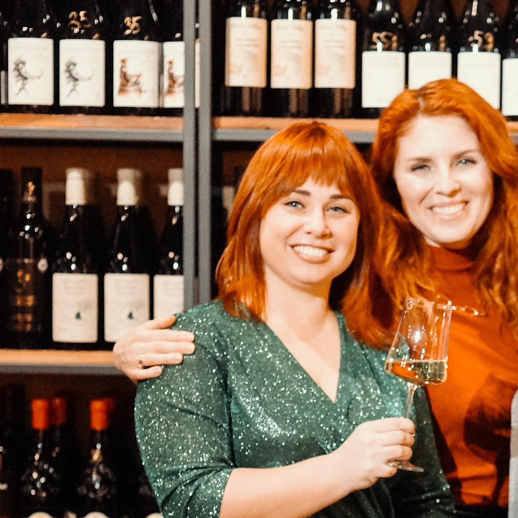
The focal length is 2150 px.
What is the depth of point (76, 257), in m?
3.610
